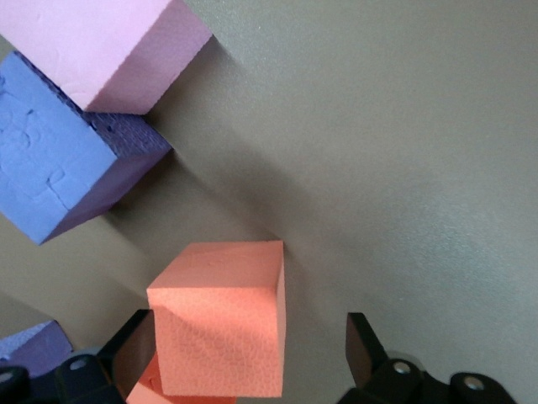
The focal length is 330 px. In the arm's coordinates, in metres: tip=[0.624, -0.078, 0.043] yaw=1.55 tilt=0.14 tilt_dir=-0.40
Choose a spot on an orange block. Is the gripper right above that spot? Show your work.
Orange block: pixel (146, 391)
Spot straight below the gripper: (251, 328)
Offset right in the picture ≈ -0.054 m
Offset up in the picture ≈ -0.032 m
Picture right, in the arm's axes = (cos(yaw), sin(yaw)) = (cos(1.55), sin(1.55)) = (0.021, 1.000)
Picture up, in the arm's axes = (-sin(yaw), cos(yaw)) = (-1.000, 0.021)
Move = offset right × picture right + offset up × picture up = -0.054 × (0.021, 1.000) + (-0.032) × (-1.000, 0.021) = (0.031, -0.055) m
Goal = tip + move = (0.624, -0.078) + (0.031, -0.055) = (0.655, -0.133) m
Length of the move = √(0.031² + (-0.055)²) = 0.063 m
Lined up (within 0.02 m)? 0.063 ≥ 0.02, so no
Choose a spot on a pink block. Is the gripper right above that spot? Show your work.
Pink block: pixel (217, 300)
Spot straight below the gripper: (251, 328)
Offset right in the picture ≈ -0.013 m
Offset up in the picture ≈ 0.023 m
Picture right, in the arm's axes = (cos(yaw), sin(yaw)) = (cos(1.55), sin(1.55)) = (0.021, 1.000)
Picture up, in the arm's axes = (-sin(yaw), cos(yaw)) = (-1.000, 0.021)
Move = offset right × picture right + offset up × picture up = -0.013 × (0.021, 1.000) + 0.023 × (-1.000, 0.021) = (-0.023, -0.013) m
Goal = tip + move = (0.624, -0.078) + (-0.023, -0.013) = (0.601, -0.091) m
Length of the move = √((-0.023)² + (-0.013)²) = 0.026 m
Lined up (within 0.02 m)? 0.026 ≥ 0.02, so no
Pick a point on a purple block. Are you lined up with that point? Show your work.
Purple block: pixel (39, 348)
Spot straight below the gripper: (251, 328)
Offset right in the picture ≈ -0.144 m
Offset up in the picture ≈ -0.039 m
Picture right, in the arm's axes = (cos(yaw), sin(yaw)) = (cos(1.55), sin(1.55)) = (0.021, 1.000)
Picture up, in the arm's axes = (-sin(yaw), cos(yaw)) = (-1.000, 0.021)
Move = offset right × picture right + offset up × picture up = -0.144 × (0.021, 1.000) + (-0.039) × (-1.000, 0.021) = (0.036, -0.145) m
Goal = tip + move = (0.624, -0.078) + (0.036, -0.145) = (0.660, -0.223) m
Length of the move = √(0.036² + (-0.145)²) = 0.149 m
Lined up (within 0.02 m)? 0.149 ≥ 0.02, so no
